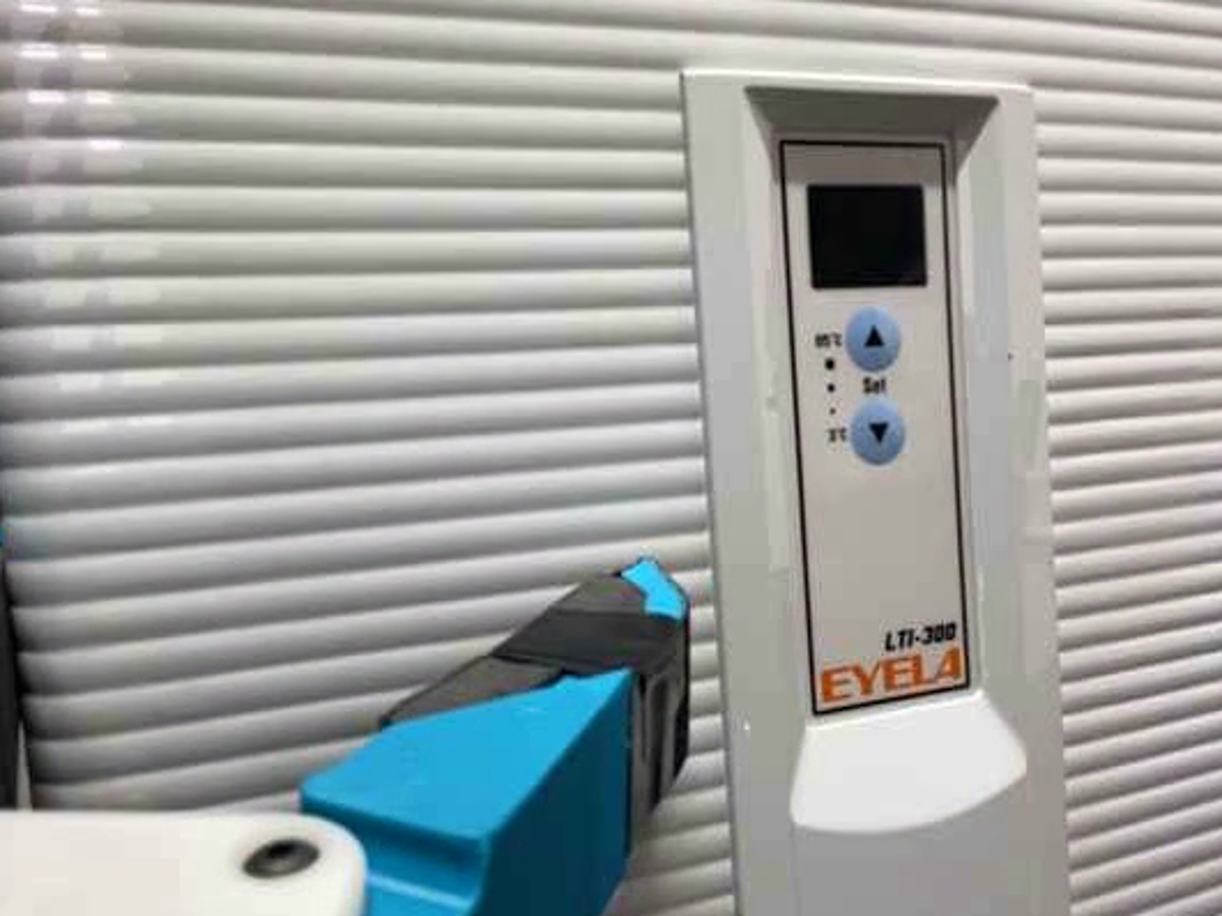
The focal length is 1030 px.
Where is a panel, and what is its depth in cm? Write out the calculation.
Position in the image: (875, 514)
Opposite edges: (861, 141), (895, 699)
Size in pixels = √((895 − 861)² + (699 − 141)²) = 559 px
Actual size ≈ 12.0 cm
Distance from the camera = focal length × actual size / size in pixels = 1030 × 12.0 / 559 = 22.1 cm
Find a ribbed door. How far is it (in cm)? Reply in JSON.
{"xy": [371, 330], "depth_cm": 18.7}
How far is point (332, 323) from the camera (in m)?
0.185
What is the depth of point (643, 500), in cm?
20.7
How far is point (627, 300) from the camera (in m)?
0.204
